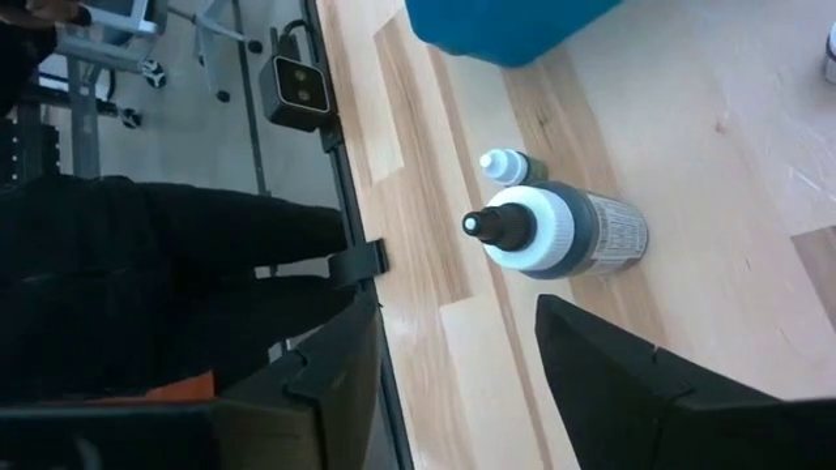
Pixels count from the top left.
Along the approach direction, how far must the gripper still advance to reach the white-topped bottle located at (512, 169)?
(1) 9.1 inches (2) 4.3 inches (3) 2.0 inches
(2)

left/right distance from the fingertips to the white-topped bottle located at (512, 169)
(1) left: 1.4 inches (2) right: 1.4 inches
(2)

